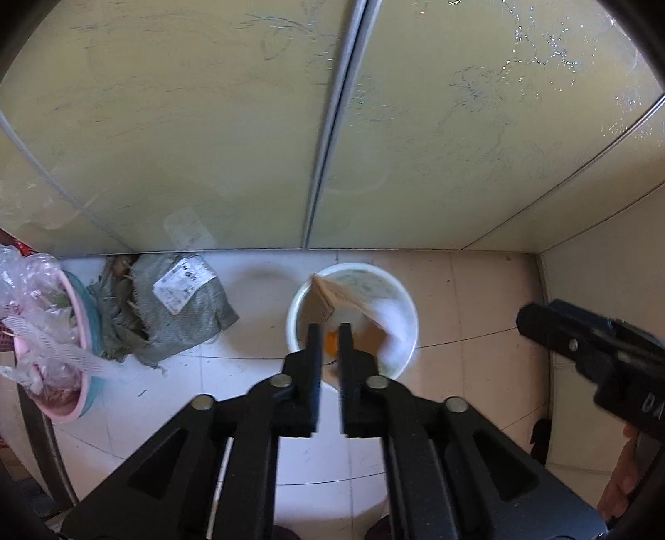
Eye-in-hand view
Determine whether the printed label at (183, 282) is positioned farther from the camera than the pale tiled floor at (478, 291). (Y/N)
N

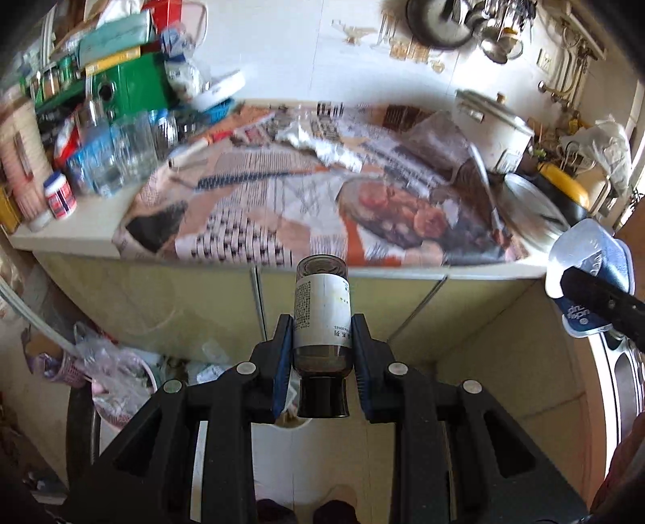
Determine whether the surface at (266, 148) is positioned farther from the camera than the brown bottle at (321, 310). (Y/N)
Y

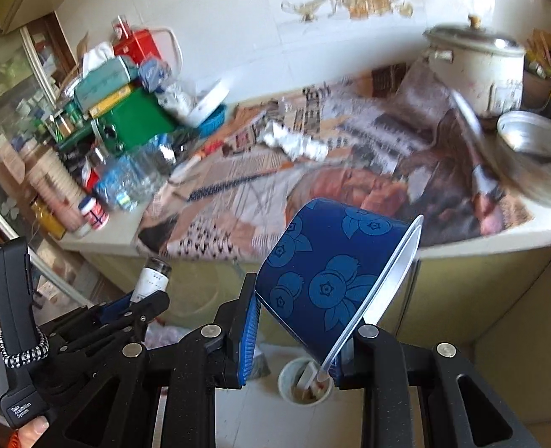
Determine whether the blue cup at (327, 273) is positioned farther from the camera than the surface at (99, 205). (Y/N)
N

